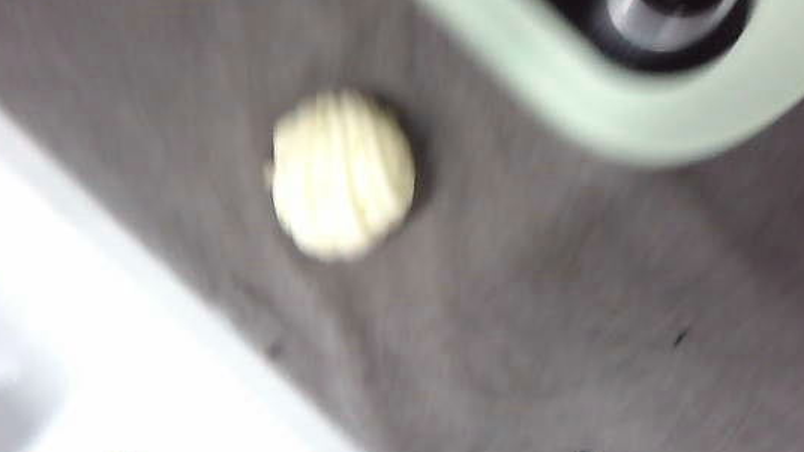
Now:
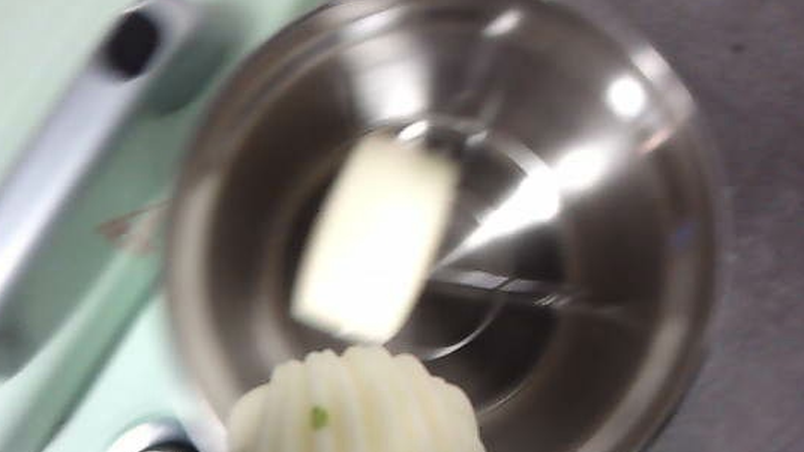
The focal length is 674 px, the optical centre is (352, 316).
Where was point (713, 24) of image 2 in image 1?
out of view
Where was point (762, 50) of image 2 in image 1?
out of view
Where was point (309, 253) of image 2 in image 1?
out of view
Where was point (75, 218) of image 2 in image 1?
out of view
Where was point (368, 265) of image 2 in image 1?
out of view
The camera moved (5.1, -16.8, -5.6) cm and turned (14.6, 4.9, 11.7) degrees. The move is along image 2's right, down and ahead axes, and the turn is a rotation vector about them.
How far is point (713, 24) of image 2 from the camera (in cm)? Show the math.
Match in image 1: out of view, so can't triangulate
Depth ~ 32.7 cm
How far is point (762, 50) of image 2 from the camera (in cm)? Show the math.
Match in image 1: out of view, so can't triangulate
Depth ~ 32.5 cm
